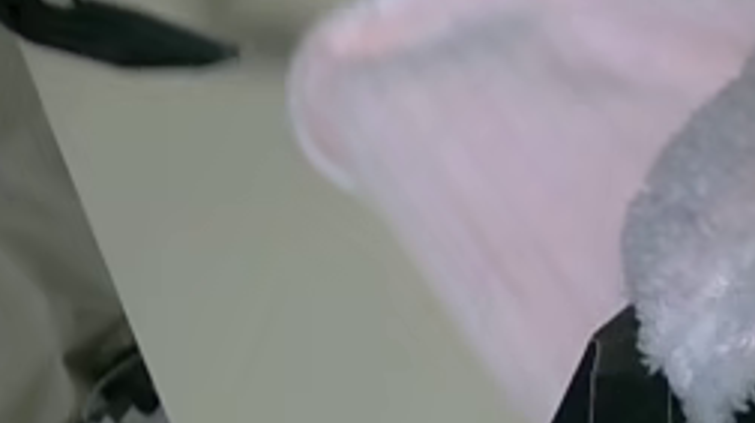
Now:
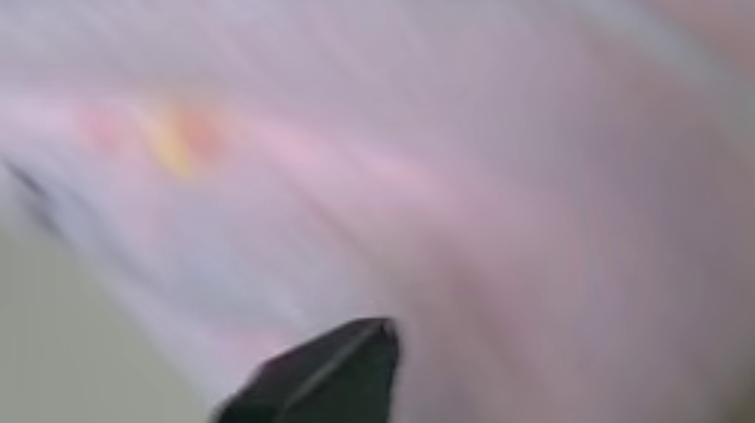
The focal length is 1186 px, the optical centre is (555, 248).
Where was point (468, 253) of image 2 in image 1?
out of view
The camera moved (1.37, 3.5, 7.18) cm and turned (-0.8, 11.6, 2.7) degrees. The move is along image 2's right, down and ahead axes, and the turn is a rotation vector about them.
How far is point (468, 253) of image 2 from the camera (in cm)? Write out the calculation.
Same point in image 1: out of view, so can't triangulate
Depth by eye ≈ 21.8 cm
